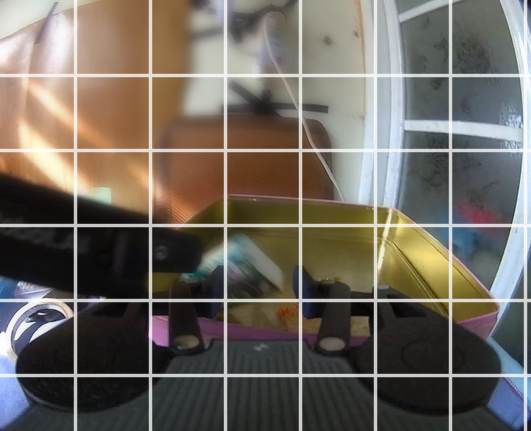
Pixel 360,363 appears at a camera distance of 1.8 in.
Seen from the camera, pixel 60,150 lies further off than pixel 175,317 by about 13.4 in.
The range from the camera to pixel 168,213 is 18.2 in.
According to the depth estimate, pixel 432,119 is 14.7 in from the camera.
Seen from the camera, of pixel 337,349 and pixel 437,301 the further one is pixel 437,301.
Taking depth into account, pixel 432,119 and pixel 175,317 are 20.7 in apart.
